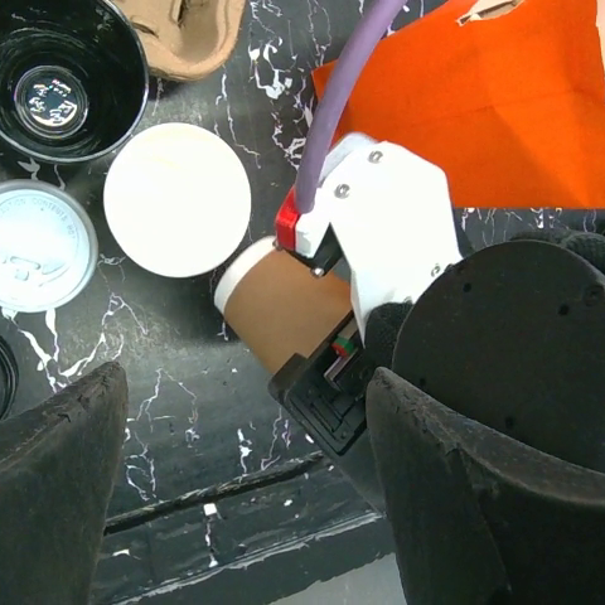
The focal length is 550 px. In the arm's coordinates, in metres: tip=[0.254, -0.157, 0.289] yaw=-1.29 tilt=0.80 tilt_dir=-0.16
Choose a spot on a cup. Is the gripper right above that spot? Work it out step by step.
Cup: at (57, 68)
Spot straight below the gripper: (97, 273)
Gap right in the picture ≈ -0.022 m
Gap up in the picture ≈ 0.135 m
Picture right, in the arm's axes = (cos(yaw), sin(yaw)) = (cos(-1.29), sin(-1.29)) = (0.277, -0.961)
Picture up, in the arm's axes = (-sin(yaw), cos(yaw)) = (0.961, 0.277)
Move = gap right · picture right + gap up · picture up = -0.022 · (0.277, -0.961) + 0.135 · (0.961, 0.277) = (0.124, 0.059) m
New position = tip + move = (0.254, -0.157) + (0.124, 0.059) = (0.378, -0.098) m
Length of the move = √(0.124² + 0.059²) = 0.137 m
Lined up (within 0.02 m)? 0.137 ≥ 0.02, so no
